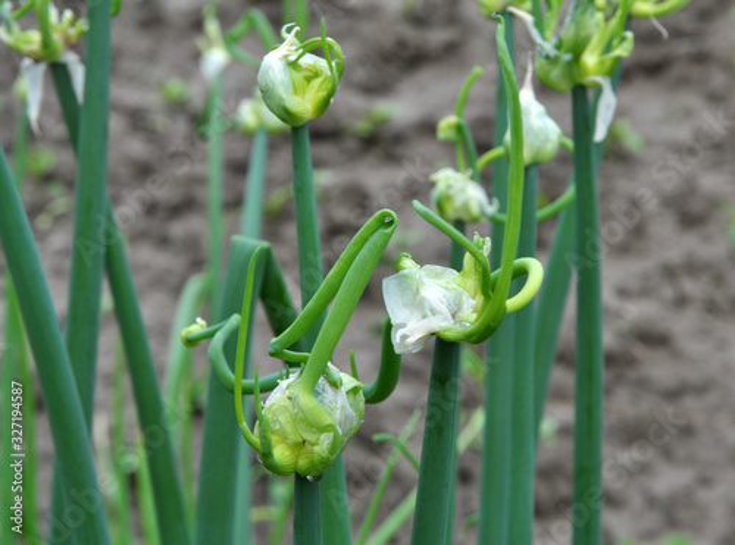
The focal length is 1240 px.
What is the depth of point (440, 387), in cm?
39.4
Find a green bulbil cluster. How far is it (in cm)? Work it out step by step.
Pixel: (309, 428)
Opposite edges: (263, 463), (359, 382)
Span in pixels = √((359 - 263)² + (463 - 382)²) = 126 px
Physical span ≈ 3.8 cm
Depth = focal length · physical span / span in pixels = 1240 · 3.8 / 126 = 37.4 cm
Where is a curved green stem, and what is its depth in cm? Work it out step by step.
Pixel: (513, 175)
Opposite edges: (499, 322), (504, 22)
Span in pixels = √((504 - 499)² + (322 - 22)²) = 300 px
Physical span ≈ 8.6 cm
Depth = focal length · physical span / span in pixels = 1240 · 8.6 / 300 = 35.5 cm
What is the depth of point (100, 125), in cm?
55.5
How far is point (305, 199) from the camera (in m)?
0.447
